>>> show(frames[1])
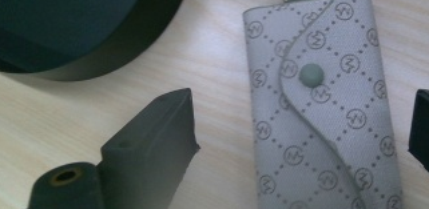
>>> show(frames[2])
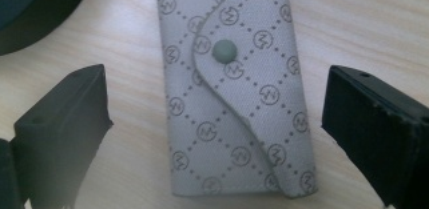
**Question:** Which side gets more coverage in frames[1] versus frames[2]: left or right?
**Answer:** left

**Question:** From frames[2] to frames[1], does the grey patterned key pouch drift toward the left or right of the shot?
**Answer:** right

